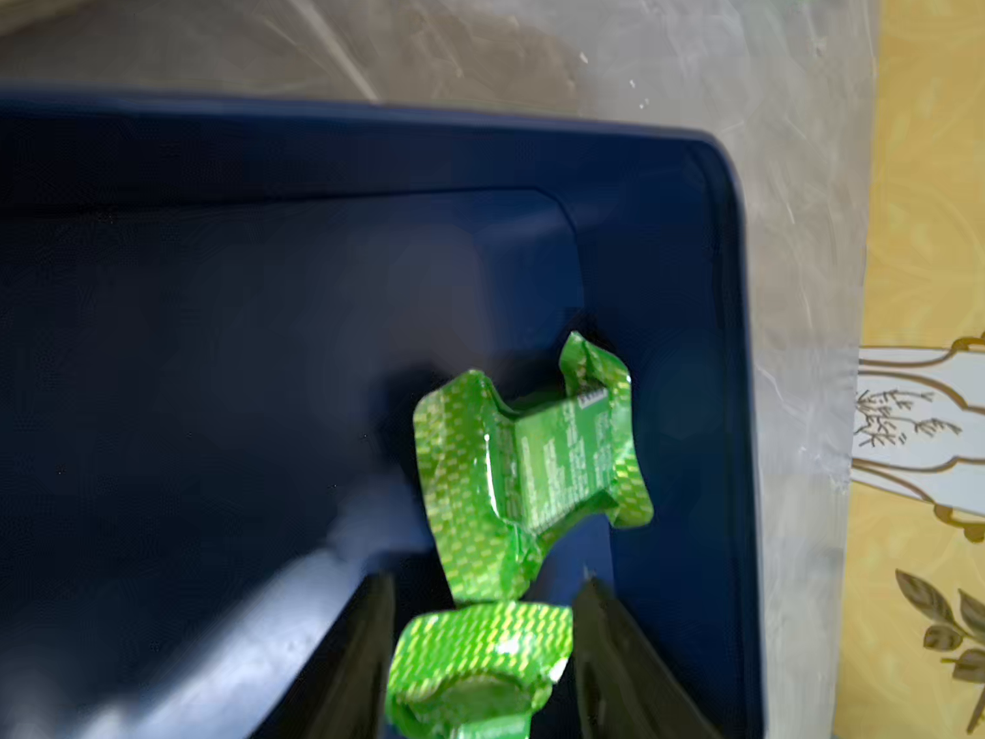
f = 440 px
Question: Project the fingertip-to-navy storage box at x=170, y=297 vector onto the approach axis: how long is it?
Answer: 2.2cm

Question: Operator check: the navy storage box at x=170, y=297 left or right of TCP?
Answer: Left

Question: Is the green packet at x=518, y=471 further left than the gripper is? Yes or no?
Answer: No

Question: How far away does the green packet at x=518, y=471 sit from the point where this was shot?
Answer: 12.0cm

